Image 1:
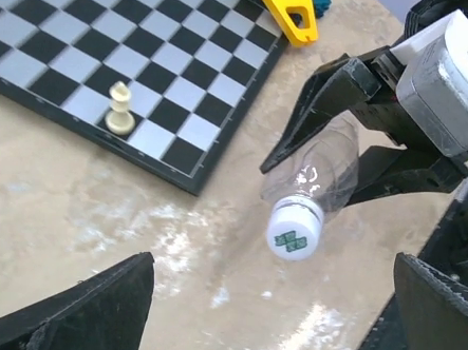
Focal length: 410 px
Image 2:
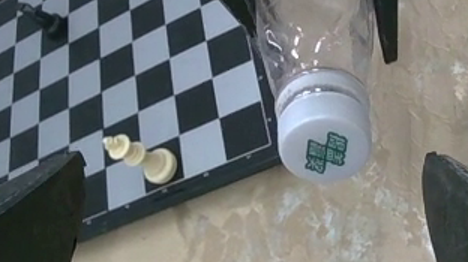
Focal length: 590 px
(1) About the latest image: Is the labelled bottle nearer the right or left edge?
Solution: right
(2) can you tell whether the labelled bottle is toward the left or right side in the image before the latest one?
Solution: right
